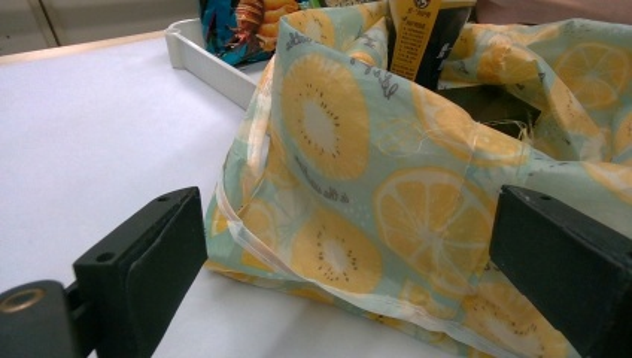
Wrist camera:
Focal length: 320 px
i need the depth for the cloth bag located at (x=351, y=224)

~14.2 centimeters

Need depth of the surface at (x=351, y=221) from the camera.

~14.2 centimeters

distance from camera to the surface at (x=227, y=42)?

~33.0 centimeters

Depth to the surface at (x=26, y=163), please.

~21.9 centimeters

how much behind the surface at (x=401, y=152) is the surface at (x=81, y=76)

~19.7 centimeters

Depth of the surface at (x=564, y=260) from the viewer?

~6.7 centimeters

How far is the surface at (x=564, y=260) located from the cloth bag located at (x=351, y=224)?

~8.4 centimeters

